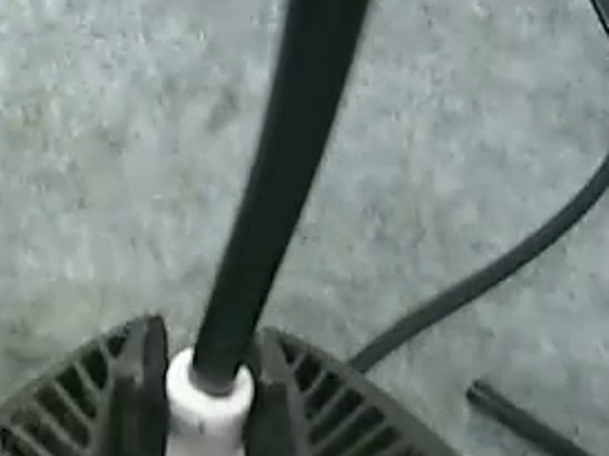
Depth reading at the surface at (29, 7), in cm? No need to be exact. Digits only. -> 27
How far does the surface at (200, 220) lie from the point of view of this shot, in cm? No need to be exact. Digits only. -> 24
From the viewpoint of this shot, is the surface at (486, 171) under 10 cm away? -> No
